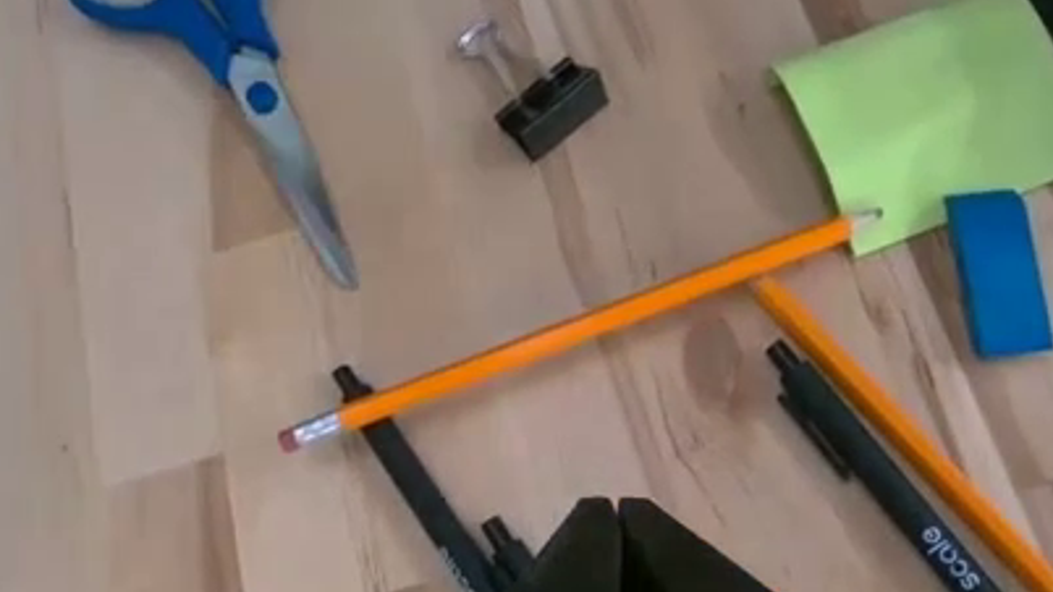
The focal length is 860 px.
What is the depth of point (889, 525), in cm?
23.1
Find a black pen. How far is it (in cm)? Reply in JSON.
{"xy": [818, 407], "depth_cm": 23.5}
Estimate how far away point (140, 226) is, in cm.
29.7
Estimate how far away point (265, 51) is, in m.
0.31
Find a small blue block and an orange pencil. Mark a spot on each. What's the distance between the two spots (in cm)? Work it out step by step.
Small blue block: at (1004, 292), depth ~ 23.6 cm
Orange pencil: at (787, 250), depth ~ 24.5 cm
Gap across the image ~ 6.0 cm
Depth gap = 24.5 - 23.6 = 0.9 cm
Total distance = sqrt(gap across the image**2 + depth gap**2) = sqrt(6.0**2 + 0.9**2) = 6.1 cm
